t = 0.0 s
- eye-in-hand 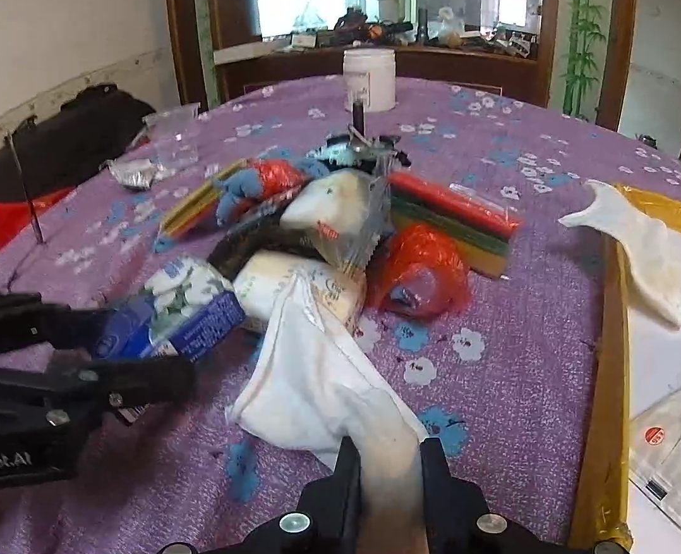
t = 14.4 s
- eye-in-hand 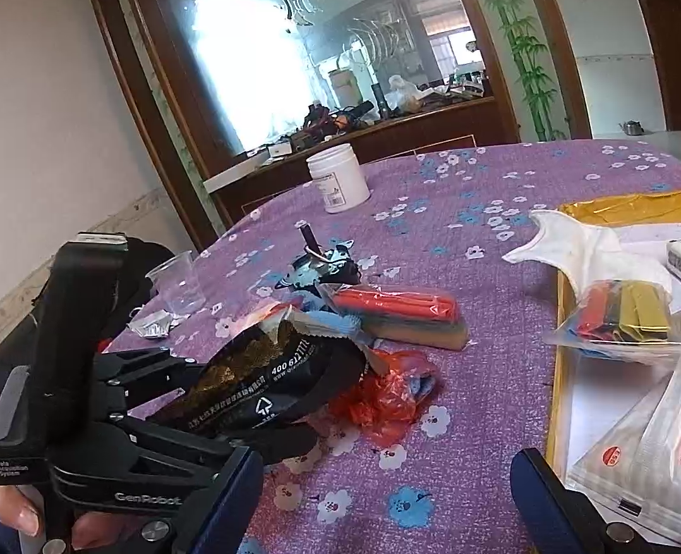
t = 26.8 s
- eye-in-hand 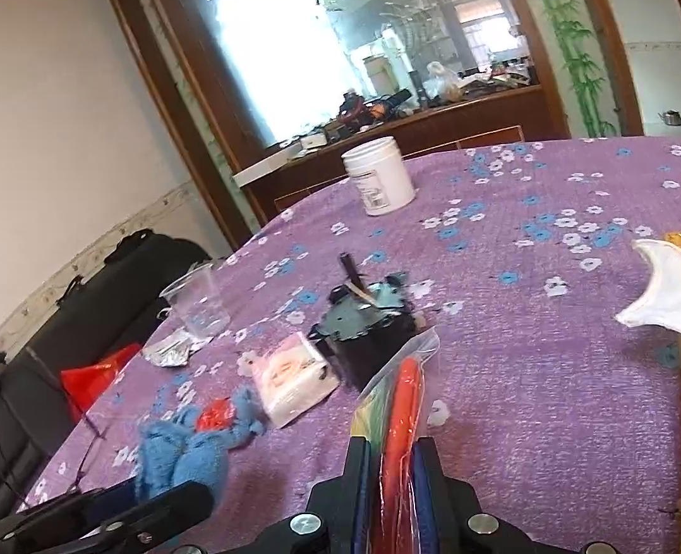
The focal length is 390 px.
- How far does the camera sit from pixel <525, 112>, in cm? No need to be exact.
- 102cm
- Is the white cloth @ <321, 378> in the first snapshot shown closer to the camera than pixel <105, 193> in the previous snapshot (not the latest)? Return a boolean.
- true
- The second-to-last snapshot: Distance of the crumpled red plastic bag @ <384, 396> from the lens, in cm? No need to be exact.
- 20cm
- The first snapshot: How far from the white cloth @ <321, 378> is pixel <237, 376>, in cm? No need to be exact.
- 7cm
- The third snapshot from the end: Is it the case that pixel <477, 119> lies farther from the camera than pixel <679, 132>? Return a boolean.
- false
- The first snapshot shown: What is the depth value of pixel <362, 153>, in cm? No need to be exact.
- 27cm
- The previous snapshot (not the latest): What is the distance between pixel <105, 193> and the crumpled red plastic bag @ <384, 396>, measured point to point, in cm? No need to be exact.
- 192cm
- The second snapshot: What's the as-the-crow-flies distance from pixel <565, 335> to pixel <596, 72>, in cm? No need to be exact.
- 476cm
